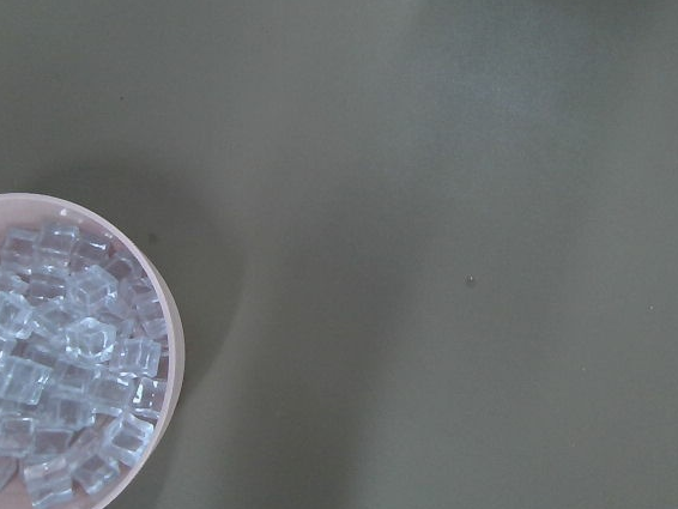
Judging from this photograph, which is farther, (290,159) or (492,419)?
(290,159)

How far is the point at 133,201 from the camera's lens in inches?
16.64

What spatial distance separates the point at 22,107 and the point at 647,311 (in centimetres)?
49.3

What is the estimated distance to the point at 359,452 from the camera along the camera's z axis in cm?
38.8

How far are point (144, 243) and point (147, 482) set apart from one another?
17.4 cm

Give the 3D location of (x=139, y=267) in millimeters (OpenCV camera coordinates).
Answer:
(-131, 9, 364)

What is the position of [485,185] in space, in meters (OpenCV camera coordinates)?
(0.107, -0.050, 0.403)

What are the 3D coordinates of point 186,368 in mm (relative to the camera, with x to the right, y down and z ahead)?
(-112, 84, 406)

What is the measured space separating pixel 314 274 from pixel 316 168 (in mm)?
80

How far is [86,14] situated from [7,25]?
0.067 meters

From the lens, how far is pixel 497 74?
41.2cm

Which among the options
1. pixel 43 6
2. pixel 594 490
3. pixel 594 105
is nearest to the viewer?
pixel 594 490

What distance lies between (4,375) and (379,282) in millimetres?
247

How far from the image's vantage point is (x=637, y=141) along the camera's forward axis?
39.8 centimetres

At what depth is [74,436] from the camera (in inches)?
13.59

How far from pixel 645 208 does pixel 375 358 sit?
219 millimetres

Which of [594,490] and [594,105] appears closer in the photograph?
[594,490]

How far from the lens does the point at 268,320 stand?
40.4cm

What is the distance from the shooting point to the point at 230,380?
1.316 feet

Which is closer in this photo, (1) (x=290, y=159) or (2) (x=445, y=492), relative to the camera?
(2) (x=445, y=492)

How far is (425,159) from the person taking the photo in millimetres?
409

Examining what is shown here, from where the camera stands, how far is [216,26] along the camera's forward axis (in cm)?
43.4

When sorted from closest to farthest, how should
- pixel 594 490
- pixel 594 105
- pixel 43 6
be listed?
pixel 594 490 → pixel 594 105 → pixel 43 6
